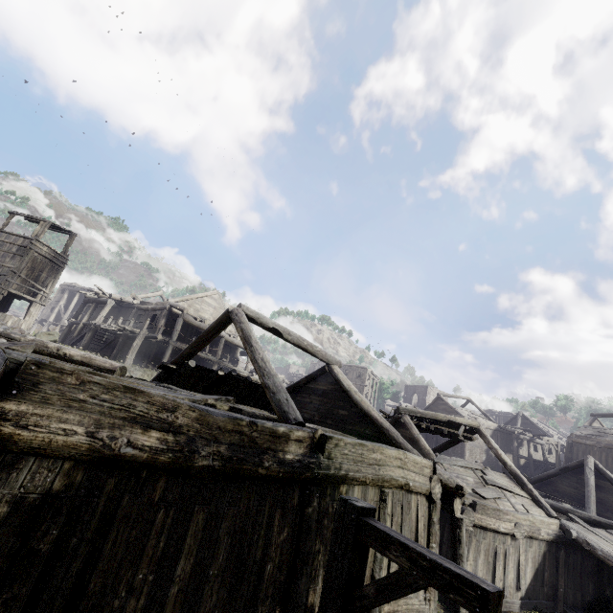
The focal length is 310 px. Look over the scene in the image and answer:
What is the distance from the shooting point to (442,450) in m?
19.5

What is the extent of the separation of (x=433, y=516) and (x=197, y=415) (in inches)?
285

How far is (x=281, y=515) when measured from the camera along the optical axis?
4.92m

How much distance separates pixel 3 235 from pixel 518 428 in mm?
56898

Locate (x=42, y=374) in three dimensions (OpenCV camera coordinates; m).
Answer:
(-2.68, 0.69, 3.11)

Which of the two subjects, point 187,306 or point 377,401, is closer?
point 187,306

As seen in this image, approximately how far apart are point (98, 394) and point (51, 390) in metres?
0.43

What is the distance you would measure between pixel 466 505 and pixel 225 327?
457 inches

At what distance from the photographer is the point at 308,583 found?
506cm

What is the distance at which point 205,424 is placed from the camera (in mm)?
4270

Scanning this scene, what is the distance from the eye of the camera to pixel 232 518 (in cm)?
437

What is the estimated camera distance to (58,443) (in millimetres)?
3070

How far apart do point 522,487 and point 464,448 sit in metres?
25.0

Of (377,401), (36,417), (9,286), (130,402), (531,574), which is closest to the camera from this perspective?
(36,417)

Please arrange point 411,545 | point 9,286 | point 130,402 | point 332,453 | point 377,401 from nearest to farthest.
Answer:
point 411,545, point 130,402, point 332,453, point 9,286, point 377,401

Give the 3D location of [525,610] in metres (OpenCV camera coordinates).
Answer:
(8.17, 11.36, 11.45)

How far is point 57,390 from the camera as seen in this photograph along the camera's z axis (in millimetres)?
3184

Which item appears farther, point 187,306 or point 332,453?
point 187,306

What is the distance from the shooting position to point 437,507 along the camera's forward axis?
8047 millimetres

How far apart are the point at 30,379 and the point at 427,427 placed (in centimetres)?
1711

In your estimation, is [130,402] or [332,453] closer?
[130,402]

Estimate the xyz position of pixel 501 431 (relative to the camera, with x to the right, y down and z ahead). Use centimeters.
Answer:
(2456, 1575, 3862)

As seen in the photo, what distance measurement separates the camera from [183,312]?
23656 mm
